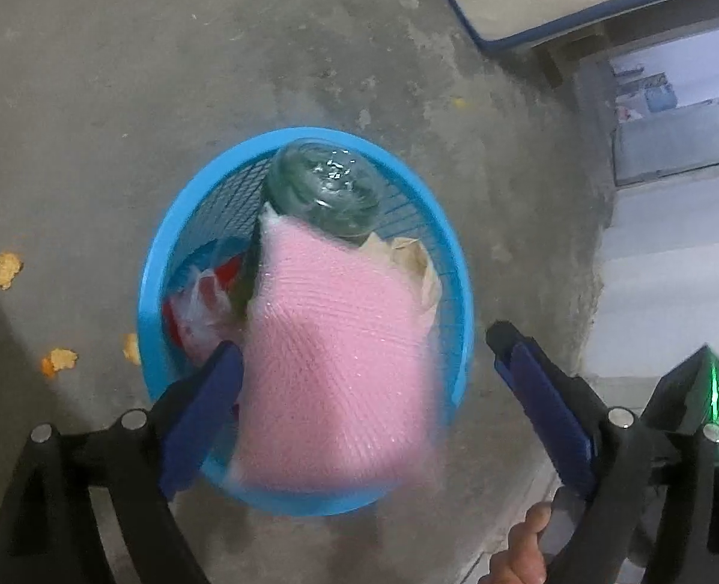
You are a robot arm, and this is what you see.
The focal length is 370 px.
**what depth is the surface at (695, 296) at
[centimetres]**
91.5 centimetres

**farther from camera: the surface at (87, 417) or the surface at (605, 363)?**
the surface at (605, 363)

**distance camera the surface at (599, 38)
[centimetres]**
125.3 centimetres

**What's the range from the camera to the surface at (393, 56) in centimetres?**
58.0 centimetres

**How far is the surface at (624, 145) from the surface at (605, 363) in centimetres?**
192.7 centimetres

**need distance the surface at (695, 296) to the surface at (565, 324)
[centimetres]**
58.3 centimetres

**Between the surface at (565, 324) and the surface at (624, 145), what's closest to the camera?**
the surface at (565, 324)

